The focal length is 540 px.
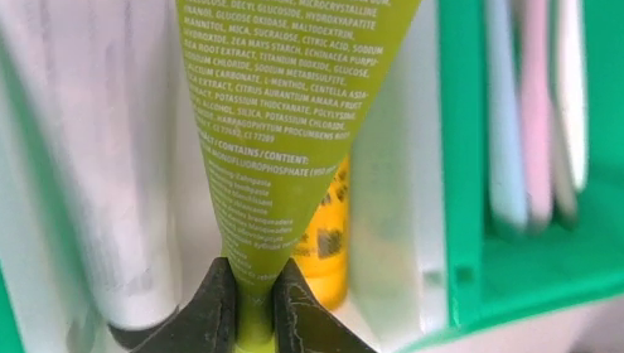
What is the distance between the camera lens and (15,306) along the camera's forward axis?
0.128m

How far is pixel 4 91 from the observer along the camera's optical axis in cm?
12.0

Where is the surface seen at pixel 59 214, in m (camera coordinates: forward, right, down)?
(0.142, -0.069, 0.010)

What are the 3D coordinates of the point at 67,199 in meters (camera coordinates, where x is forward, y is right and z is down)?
(0.144, -0.068, 0.006)

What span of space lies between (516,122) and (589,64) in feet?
0.235

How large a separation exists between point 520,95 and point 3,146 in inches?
6.28

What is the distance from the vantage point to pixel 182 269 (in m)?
0.194

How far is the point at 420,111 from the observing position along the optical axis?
152 millimetres

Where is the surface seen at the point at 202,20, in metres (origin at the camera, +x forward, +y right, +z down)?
(0.093, -0.019, -0.027)

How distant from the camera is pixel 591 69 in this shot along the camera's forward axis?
9.51 inches

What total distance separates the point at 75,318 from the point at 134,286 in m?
0.028

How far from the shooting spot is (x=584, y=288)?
9.06 inches

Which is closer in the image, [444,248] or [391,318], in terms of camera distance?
[444,248]

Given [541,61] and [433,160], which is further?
[541,61]

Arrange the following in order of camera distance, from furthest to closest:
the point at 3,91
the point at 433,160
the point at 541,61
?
the point at 541,61 → the point at 433,160 → the point at 3,91

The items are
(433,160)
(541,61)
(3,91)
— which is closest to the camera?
(3,91)

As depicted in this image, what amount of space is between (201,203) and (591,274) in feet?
0.534

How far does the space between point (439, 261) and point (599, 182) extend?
0.123m

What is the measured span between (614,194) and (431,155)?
0.129 m

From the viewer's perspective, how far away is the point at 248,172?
106 mm

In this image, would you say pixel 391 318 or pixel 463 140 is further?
pixel 391 318

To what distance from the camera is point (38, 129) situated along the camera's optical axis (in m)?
0.132

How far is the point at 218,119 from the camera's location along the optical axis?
10.1 cm
